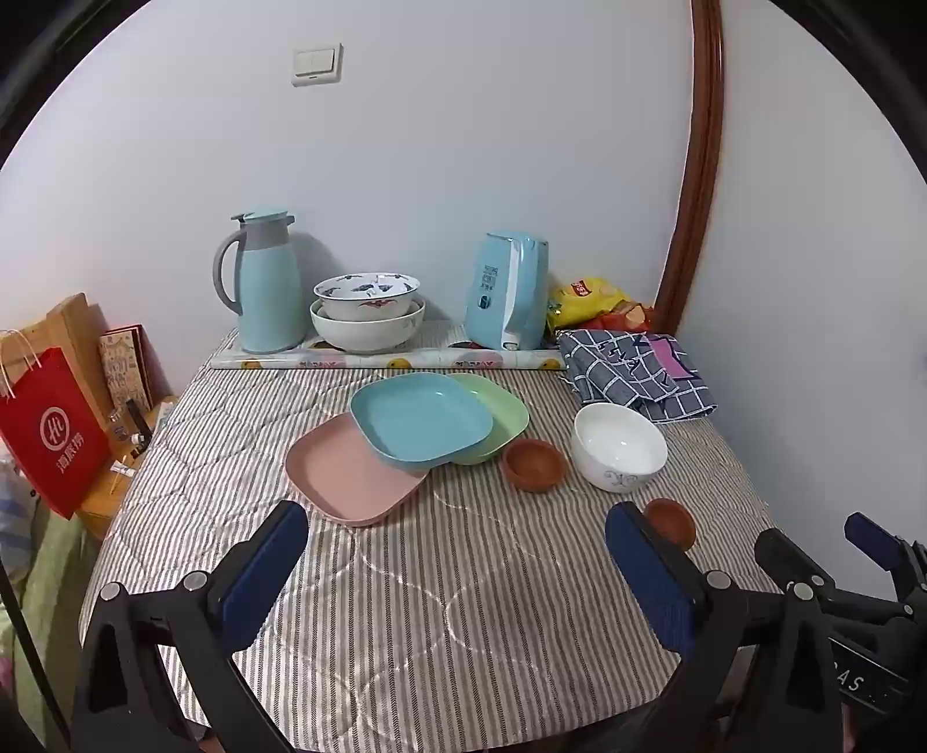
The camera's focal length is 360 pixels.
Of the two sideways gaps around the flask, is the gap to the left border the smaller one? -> Yes
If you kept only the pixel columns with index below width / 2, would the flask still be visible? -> Yes
